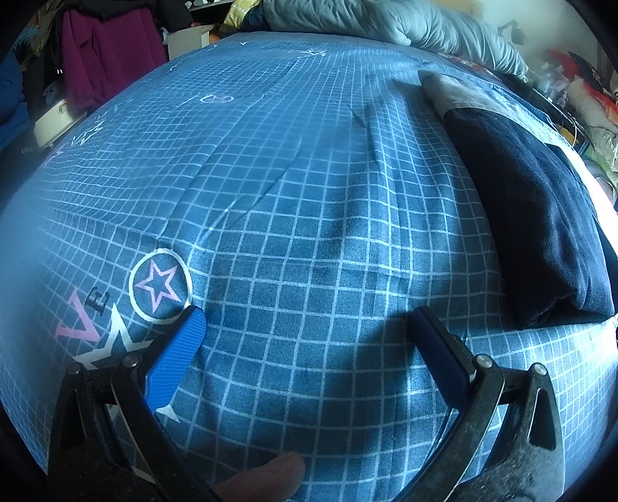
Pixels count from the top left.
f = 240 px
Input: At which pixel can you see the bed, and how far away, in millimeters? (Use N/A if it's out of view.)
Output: (309, 174), 157 mm
